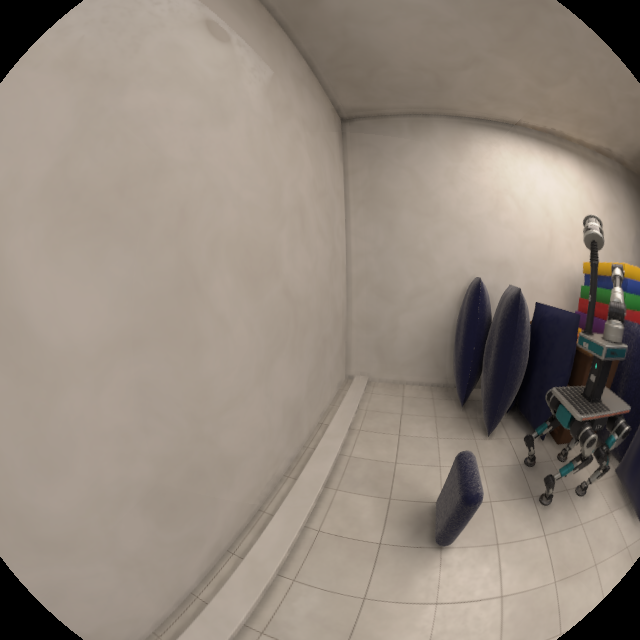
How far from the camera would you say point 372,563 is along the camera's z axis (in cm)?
67.6

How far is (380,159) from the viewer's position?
6.871 ft

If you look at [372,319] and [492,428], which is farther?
[372,319]

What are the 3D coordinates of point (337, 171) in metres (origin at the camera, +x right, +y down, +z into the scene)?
(0.172, -1.464, 2.050)

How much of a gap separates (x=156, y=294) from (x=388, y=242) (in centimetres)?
218.9

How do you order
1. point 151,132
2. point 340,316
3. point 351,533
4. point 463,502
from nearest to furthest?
point 151,132 < point 463,502 < point 351,533 < point 340,316

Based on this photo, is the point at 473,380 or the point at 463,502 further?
the point at 473,380

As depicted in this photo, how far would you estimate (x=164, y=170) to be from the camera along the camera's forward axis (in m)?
0.492

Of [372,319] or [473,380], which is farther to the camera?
[372,319]

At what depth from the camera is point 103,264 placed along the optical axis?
0.385 metres

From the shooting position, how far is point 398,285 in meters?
2.330

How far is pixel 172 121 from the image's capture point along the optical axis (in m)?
0.452

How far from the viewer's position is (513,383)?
1313 mm

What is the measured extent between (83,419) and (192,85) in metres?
1.048

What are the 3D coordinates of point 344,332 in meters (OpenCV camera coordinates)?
(0.262, 0.134, 2.558)

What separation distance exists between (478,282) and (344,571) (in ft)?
7.075

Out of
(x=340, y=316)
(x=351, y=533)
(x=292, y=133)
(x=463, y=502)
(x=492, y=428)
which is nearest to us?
(x=463, y=502)

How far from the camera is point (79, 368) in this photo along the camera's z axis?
13.09 inches

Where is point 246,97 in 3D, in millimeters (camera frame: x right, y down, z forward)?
(-332, -1006, 715)

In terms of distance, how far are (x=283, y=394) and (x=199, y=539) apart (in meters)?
0.895

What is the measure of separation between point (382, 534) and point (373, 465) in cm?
54.7

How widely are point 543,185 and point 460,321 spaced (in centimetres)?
191.2

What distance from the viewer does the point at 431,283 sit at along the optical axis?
220.8 centimetres
